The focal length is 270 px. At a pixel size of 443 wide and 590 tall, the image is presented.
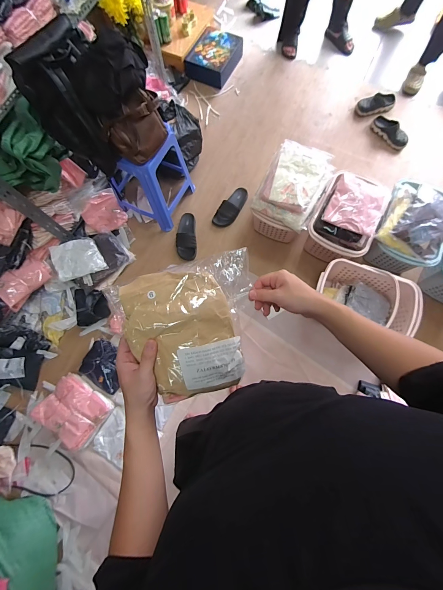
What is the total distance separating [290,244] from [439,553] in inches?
57.74

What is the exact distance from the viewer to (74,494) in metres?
1.227

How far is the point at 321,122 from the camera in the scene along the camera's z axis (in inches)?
68.64

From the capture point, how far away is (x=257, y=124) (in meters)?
1.752

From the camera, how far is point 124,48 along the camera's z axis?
0.992 metres

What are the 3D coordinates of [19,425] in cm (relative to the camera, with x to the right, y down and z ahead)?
(-96.3, 62.1, 130.0)

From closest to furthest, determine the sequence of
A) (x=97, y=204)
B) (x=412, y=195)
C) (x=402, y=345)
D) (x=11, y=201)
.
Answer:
(x=402, y=345) < (x=11, y=201) < (x=412, y=195) < (x=97, y=204)

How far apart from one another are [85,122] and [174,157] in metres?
0.478

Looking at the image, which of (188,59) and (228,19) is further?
(228,19)

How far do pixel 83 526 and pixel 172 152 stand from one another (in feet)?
5.926

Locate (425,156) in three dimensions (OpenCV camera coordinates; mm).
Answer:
(1242, -842, 1661)

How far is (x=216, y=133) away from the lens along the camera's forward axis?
1730 mm

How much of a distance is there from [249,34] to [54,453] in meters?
2.851

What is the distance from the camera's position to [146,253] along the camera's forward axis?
155.9 cm

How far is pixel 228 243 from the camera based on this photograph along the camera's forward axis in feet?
5.106

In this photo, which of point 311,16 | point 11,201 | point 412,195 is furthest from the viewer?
point 311,16

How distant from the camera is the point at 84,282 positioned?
1.447 m

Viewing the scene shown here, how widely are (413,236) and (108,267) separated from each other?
1510mm

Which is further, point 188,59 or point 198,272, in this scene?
point 188,59

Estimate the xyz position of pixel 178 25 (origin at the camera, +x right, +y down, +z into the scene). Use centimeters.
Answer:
(-27.8, -174.2, 176.3)

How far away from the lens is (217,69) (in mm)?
1767

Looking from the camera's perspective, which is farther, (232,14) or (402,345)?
(232,14)

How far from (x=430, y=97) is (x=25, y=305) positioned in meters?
2.852
